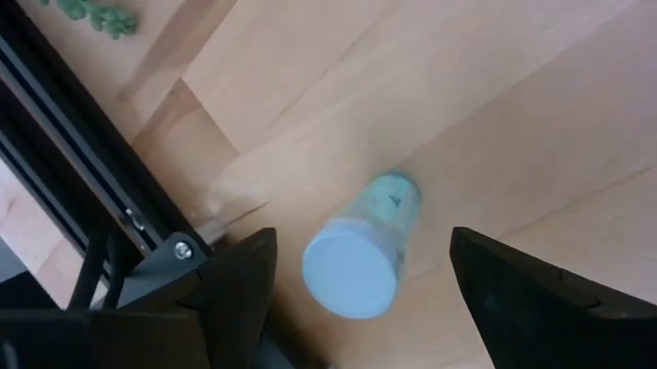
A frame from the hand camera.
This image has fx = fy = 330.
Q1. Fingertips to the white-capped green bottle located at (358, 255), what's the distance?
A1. approximately 1.1 inches

